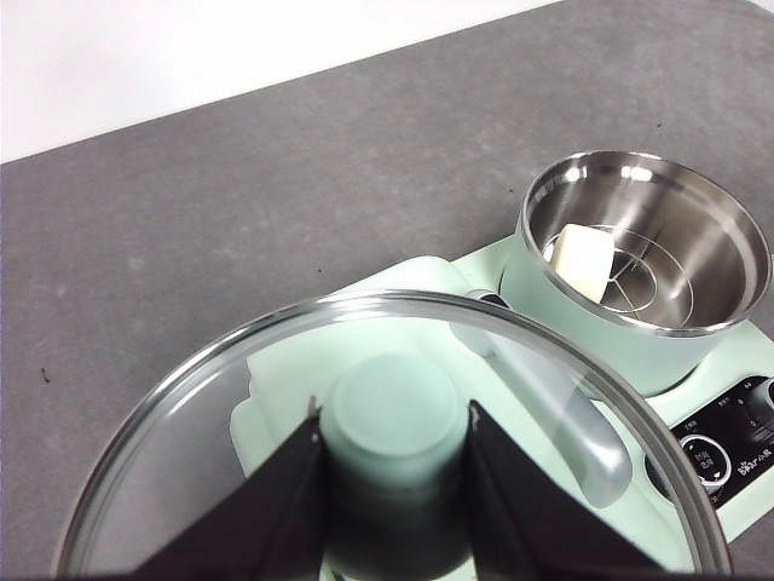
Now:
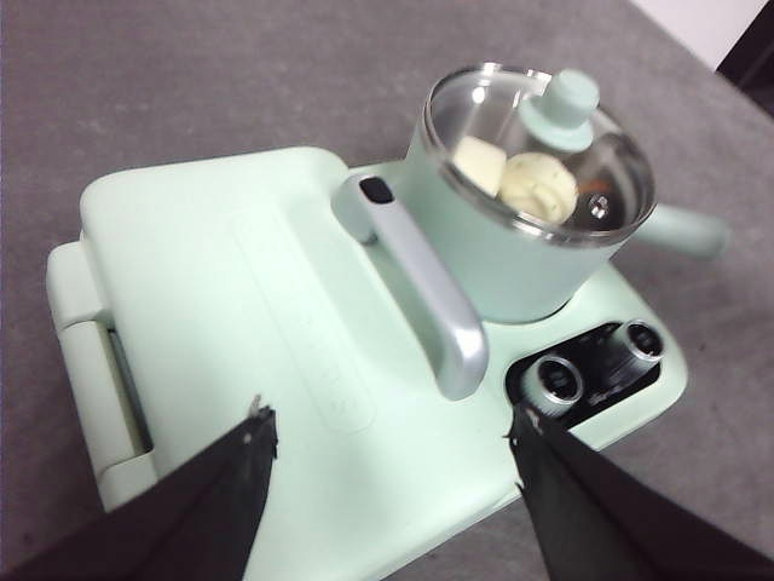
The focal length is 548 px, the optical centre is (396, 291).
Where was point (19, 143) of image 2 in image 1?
[173, 282]
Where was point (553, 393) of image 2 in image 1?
[702, 476]
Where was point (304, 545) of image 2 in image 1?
out of view
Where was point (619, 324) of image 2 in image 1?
[760, 380]
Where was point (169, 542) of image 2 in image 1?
on the gripper
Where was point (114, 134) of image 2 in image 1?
[245, 257]
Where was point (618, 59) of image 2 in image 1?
[707, 54]
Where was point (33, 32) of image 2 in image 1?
[161, 171]
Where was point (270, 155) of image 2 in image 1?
[388, 274]
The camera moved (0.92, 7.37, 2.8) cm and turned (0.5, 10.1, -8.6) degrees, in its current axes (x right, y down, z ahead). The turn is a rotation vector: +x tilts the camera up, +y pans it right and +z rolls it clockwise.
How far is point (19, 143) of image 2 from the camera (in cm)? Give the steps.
Match in image 1: (173, 282)
Lens distortion: small
Without the rotation = (173, 282) rotated by (-0.5, -10.1, 8.6) degrees = (55, 242)
Disparity in y = 242 - 143 = 99 px
Pixels from centre = 242 - 291 = -49 px
Depth = (focal length * move down - pixels from centre * move ahead) / disparity = (548 * 7.37 - (-49) * 2.8) / 99 = (4038.76 - (-137.2)) / 99 = 4175.96 / 99 = 42.2 cm
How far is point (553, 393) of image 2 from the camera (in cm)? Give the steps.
Match in image 1: (702, 476)
Lens distortion: small
Without the rotation = (702, 476) rotated by (-0.5, -10.1, 8.6) degrees = (558, 502)
Disparity in y = 502 - 393 = 109 px
Pixels from centre = 502 - 291 = 211 px
Depth = (focal length * move down - pixels from centre * move ahead) / disparity = (548 * 7.37 - 211 * 2.8) / 109 = (4038.76 - 590.8) / 109 = 3447.96 / 109 = 31.6 cm
